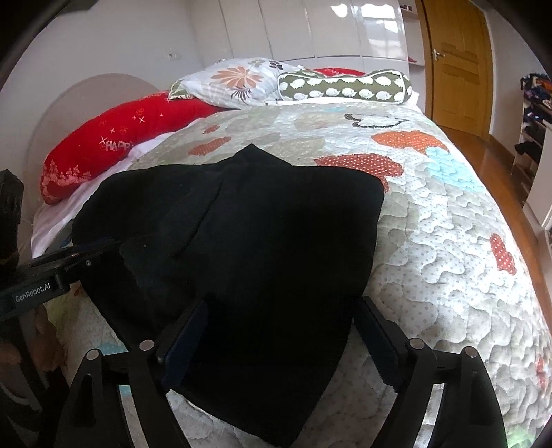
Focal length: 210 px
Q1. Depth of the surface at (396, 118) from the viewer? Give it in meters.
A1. 0.318

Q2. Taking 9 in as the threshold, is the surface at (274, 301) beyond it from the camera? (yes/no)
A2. no

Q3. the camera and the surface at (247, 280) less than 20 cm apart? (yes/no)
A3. yes

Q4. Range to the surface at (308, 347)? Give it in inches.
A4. 3.7

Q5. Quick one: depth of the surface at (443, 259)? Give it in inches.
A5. 4.4

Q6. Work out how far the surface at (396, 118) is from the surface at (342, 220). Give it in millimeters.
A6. 360

